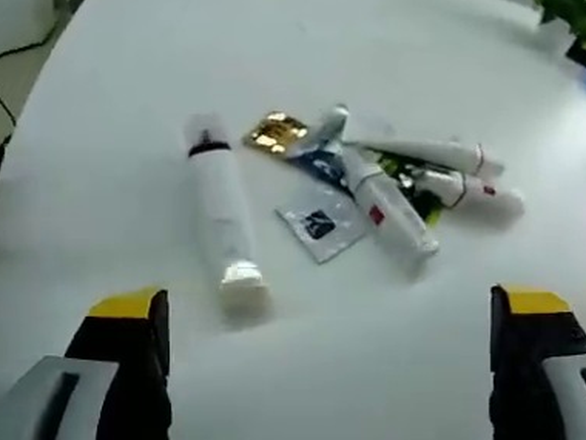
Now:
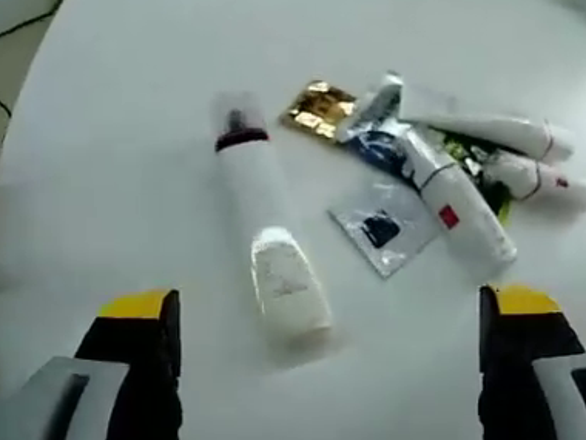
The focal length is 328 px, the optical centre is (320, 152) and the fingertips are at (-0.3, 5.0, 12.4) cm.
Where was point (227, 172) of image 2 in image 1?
[195, 176]
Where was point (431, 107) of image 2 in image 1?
[370, 132]
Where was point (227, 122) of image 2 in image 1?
[199, 138]
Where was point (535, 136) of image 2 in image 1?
[467, 155]
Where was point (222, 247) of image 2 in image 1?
[188, 237]
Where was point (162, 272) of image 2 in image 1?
[137, 257]
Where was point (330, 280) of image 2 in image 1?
[274, 264]
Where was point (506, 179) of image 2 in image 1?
[435, 189]
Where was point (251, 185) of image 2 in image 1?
[214, 187]
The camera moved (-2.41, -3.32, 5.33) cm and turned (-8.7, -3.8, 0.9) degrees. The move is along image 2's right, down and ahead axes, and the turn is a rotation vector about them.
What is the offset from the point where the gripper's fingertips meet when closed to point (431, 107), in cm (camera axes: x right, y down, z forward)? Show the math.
Same point in image 1: (370, 132)
Lens distortion: too large to triangulate
Depth by eye ≈ 27.6 cm
Right of the camera ≈ 9.8 cm
Down from the camera ≈ -4.0 cm
From the fingertips = (right, down, depth) - fingertips = (9.8, -4.0, 27.6) - (-0.3, 5.0, 12.4) = (10.1, -9.0, 15.2) cm
If I closed now, would that point be between the fingertips? no
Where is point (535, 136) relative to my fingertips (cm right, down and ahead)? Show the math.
Same point in image 1: (467, 155)
Lens distortion: too large to triangulate
Depth by eye ≈ 25.8 cm
Right of the camera ≈ 20.2 cm
Down from the camera ≈ -1.5 cm
From the fingertips = (right, down, depth) - fingertips = (20.2, -1.5, 25.8) - (-0.3, 5.0, 12.4) = (20.5, -6.5, 13.4) cm
If I closed now, would that point be between the fingertips? no
